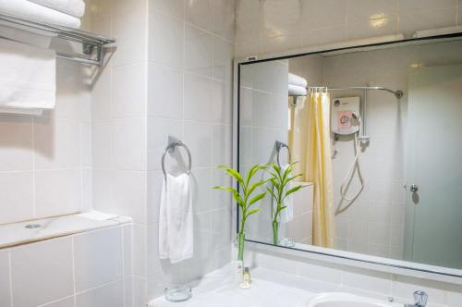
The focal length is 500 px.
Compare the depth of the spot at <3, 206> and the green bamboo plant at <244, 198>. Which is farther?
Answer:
The green bamboo plant at <244, 198>
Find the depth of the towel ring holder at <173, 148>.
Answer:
2.16 meters
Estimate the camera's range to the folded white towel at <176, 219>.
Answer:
2.12 meters
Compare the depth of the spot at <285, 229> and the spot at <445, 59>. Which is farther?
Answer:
The spot at <285, 229>
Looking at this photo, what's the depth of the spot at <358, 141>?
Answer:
2.18 meters
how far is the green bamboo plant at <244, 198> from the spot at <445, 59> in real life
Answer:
1.03 meters
